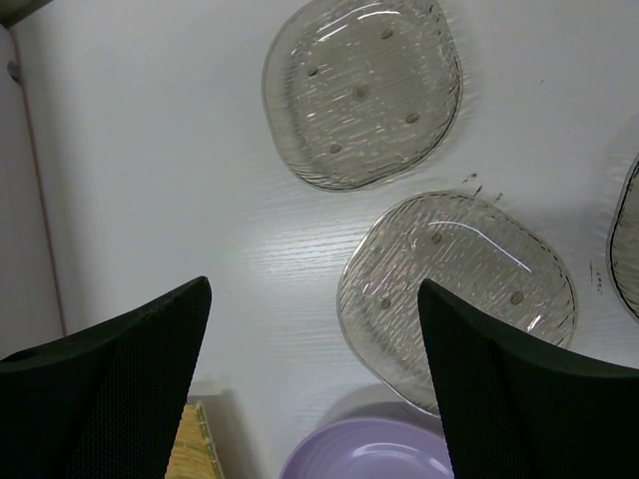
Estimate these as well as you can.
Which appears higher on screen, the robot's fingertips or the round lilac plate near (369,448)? The robot's fingertips
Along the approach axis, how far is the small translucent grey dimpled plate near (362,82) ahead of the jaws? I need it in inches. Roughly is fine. About 8 inches
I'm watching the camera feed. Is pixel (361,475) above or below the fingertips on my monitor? Below
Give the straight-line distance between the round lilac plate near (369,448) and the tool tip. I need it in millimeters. About 210 millimeters
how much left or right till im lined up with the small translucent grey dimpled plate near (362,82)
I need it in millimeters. 30 millimeters to the right
